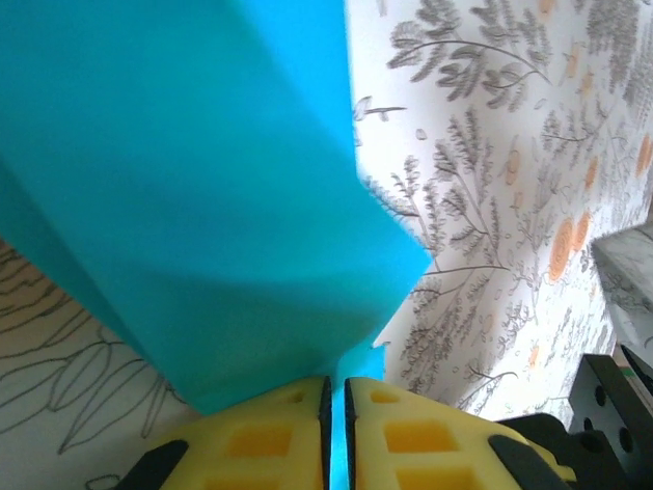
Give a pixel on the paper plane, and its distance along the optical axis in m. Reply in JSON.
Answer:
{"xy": [202, 205], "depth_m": 0.063}

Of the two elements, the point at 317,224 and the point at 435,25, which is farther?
the point at 435,25

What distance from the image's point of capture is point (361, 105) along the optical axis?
91 mm

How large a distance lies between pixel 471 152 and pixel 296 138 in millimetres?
79

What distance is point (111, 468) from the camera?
6.7cm

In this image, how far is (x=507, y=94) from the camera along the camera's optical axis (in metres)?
0.141

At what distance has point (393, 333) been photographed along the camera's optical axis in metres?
0.121

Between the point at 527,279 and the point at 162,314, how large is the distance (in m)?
0.188

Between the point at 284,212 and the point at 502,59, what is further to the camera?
the point at 502,59

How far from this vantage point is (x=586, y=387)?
0.441 feet

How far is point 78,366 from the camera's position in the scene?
0.196 ft

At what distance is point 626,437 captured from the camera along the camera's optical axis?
0.113 metres

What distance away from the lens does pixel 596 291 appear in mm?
347

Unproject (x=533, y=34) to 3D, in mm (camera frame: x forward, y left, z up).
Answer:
(147, -76, 77)

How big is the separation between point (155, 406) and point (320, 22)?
7.5cm

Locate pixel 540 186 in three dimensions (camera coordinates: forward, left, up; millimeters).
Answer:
(186, -100, 27)

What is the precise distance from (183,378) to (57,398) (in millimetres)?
19

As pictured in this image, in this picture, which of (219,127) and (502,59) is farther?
(502,59)
